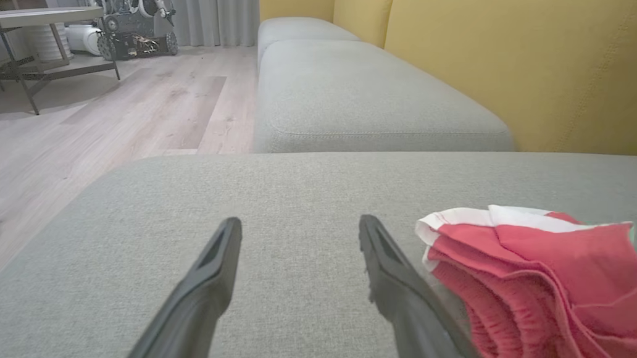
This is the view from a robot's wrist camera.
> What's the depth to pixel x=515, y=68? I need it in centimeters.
I'd say 73.4 centimeters.
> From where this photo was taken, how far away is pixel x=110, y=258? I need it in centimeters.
Pixel x=110, y=258 sits about 24.7 centimeters away.
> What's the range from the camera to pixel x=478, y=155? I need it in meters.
Estimated at 0.459 meters.
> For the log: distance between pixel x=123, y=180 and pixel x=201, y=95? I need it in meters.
Best guess: 1.615 meters.
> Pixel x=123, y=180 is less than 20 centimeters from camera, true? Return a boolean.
False
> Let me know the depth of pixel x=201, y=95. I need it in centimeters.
The camera is 182.4 centimeters from pixel x=201, y=95.
